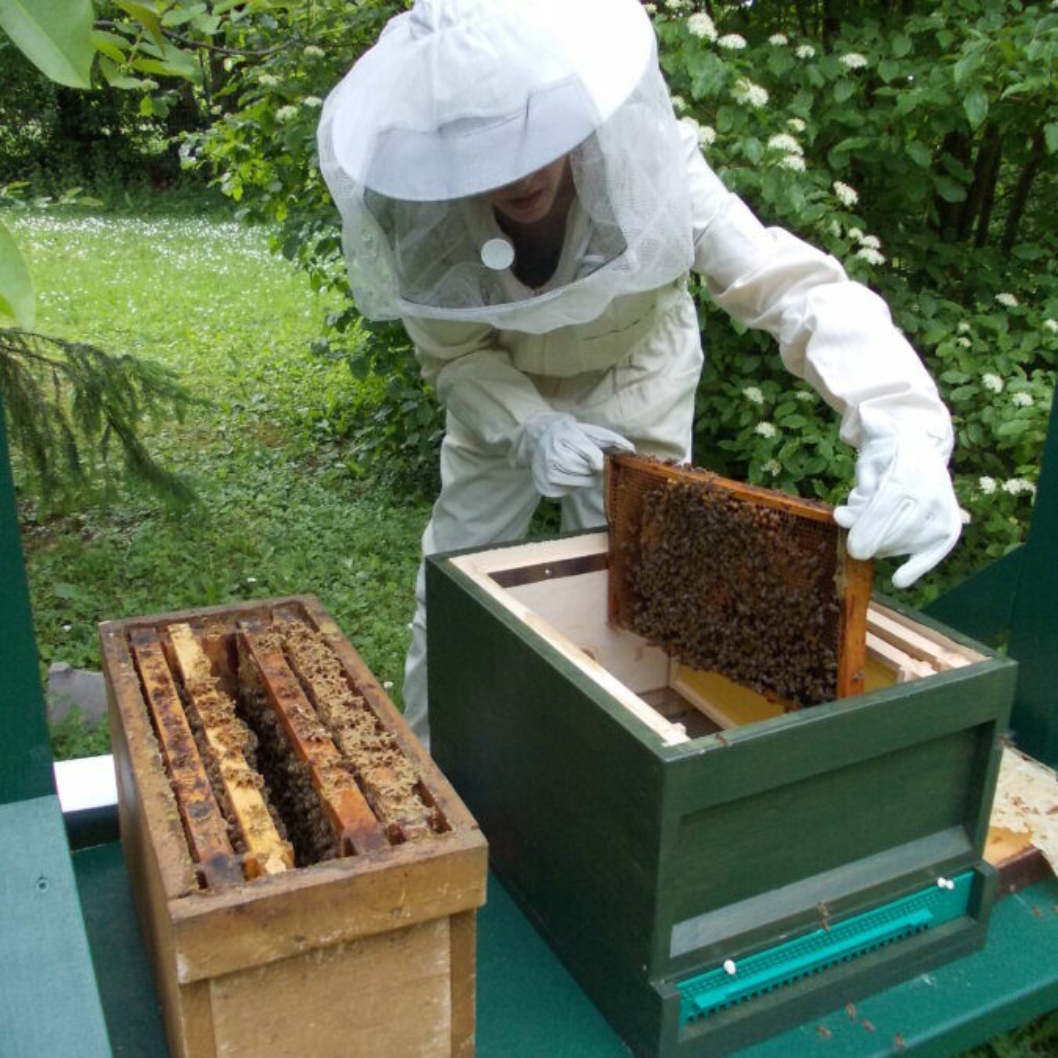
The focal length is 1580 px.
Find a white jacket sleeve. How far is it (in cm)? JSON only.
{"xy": [812, 315], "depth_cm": 205.0}
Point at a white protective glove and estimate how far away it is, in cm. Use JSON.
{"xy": [900, 500], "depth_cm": 175.8}
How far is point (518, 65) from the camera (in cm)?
182.2
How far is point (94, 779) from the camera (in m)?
1.961
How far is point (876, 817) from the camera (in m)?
1.690
